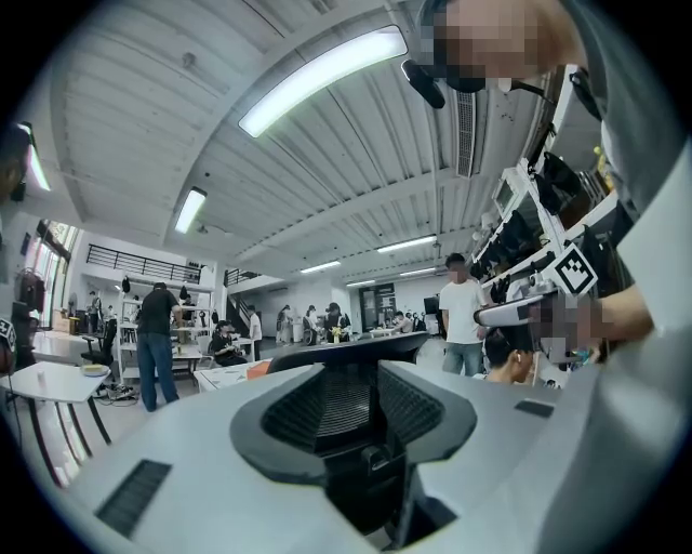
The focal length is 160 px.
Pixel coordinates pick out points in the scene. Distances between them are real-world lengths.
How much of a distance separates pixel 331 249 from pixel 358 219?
1.445m

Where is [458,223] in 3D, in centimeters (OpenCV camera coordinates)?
(243.2, -121.2, 306.6)

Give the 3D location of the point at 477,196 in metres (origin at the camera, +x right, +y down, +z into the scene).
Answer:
(2.170, -1.382, 2.135)

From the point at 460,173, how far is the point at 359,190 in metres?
1.333

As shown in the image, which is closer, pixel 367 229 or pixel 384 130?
pixel 384 130

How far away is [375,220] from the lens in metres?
2.948

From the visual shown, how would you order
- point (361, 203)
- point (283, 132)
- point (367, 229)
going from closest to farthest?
point (283, 132) → point (361, 203) → point (367, 229)

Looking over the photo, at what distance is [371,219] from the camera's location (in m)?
2.910

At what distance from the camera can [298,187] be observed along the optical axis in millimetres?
2021

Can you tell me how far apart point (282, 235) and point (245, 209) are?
2.851 feet

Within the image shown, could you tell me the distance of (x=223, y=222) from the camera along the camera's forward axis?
2498 mm

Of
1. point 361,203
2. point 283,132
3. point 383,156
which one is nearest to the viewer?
point 283,132

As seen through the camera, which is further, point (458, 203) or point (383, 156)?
point (458, 203)

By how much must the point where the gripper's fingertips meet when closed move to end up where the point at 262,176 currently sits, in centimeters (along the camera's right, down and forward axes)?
(-108.8, -134.3, 161.7)

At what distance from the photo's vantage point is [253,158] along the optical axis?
1.437m

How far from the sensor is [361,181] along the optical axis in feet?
6.562

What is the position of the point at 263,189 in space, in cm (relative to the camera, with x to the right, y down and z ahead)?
(-117.2, -123.6, 195.4)

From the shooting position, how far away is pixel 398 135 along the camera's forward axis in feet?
4.408

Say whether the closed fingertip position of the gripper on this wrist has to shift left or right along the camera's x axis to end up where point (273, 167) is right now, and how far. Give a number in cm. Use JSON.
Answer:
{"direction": "left", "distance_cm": 89.7}

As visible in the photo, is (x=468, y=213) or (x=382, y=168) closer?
(x=382, y=168)

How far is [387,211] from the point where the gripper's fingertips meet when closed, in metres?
2.947

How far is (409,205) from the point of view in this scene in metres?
2.501

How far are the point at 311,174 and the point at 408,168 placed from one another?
1224 millimetres

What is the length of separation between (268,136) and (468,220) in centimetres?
376.3

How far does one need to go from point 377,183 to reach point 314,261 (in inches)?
121.40

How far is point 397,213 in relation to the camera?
2744mm
